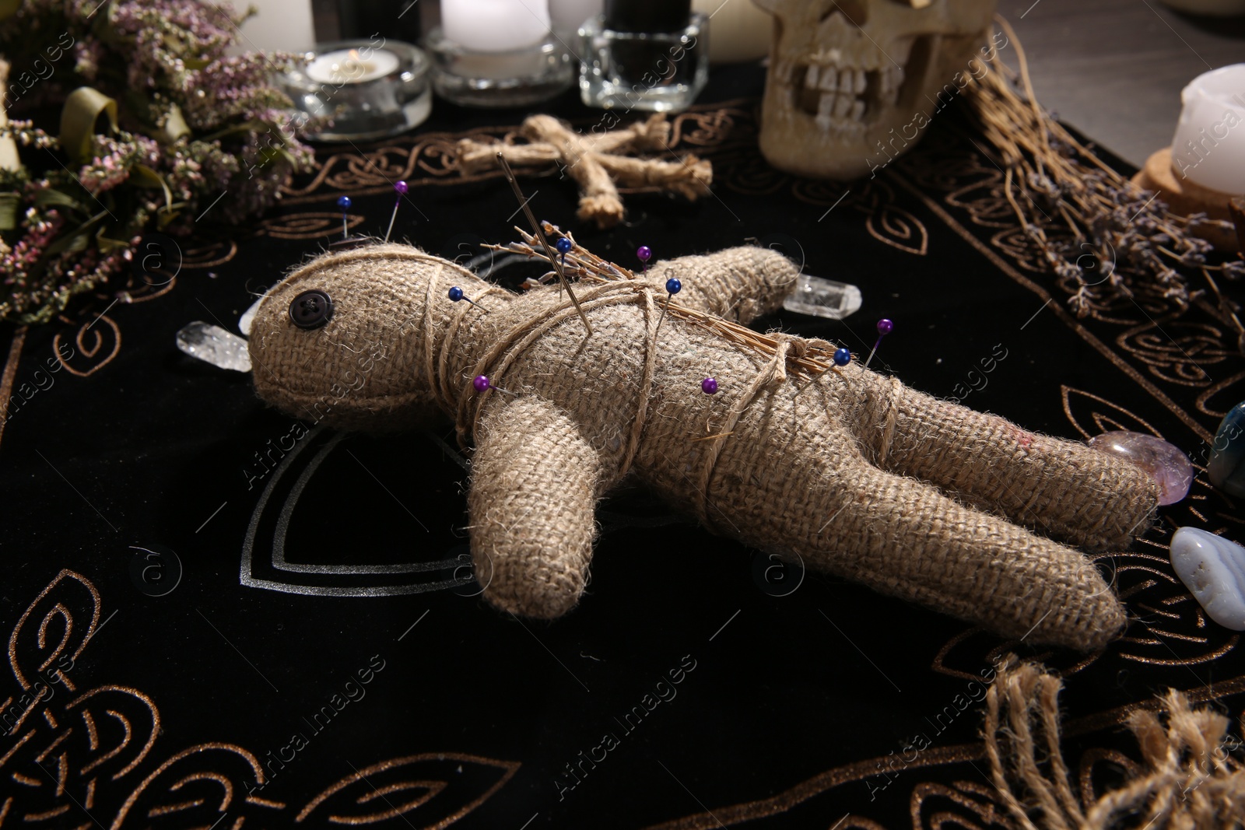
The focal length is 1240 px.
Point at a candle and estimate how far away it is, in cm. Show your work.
Position in the image: (352, 66)
Opposite edges: (306, 71), (398, 61)
Apparent span = √((398 − 306)² + (71 − 61)²) = 93 px
Physical span ≈ 3.9 cm
Distance from the camera = focal length × physical span / apparent span = 1240 × 3.9 / 93 = 52.0 cm
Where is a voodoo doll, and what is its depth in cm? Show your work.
Position in the image: (697, 443)
Opposite edges: (255, 313), (1127, 543)
Apparent span = √((1127 − 255)² + (543 − 313)²) = 902 px
Physical span ≈ 24.4 cm
Distance from the camera = focal length × physical span / apparent span = 1240 × 24.4 / 902 = 33.5 cm
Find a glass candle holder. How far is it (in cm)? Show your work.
Position in the image: (362, 89)
Opposite edges: (282, 86), (431, 89)
Apparent span = √((431 − 282)² + (89 − 86)²) = 149 px
Physical span ≈ 6.4 cm
Distance from the camera = focal length × physical span / apparent span = 1240 × 6.4 / 149 = 53.3 cm
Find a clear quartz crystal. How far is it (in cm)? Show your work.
Position in the image: (823, 298)
Opposite edges: (783, 300), (859, 301)
Apparent span = √((859 − 783)² + (301 − 300)²) = 76 px
Physical span ≈ 2.6 cm
Distance from the camera = focal length × physical span / apparent span = 1240 × 2.6 / 76 = 42.4 cm
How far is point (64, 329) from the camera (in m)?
0.426
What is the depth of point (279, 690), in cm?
32.3
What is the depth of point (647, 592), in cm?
34.4
